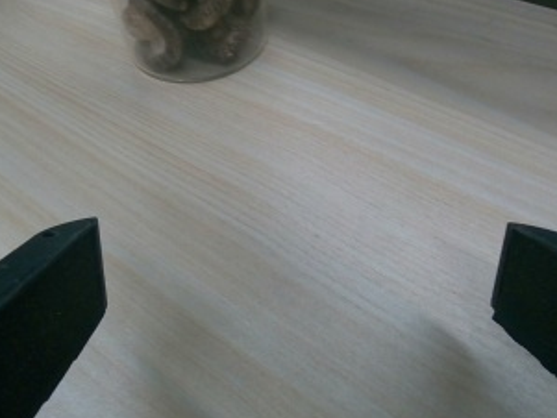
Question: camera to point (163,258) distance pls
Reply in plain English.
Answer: I'd say 12.3cm.

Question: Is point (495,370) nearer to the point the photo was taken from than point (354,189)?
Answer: yes

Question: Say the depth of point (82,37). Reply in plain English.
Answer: Estimated at 19.0cm.

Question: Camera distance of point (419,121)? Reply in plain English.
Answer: Maybe 15.3cm.

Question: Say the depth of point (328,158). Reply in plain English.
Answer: I'd estimate 14.4cm.

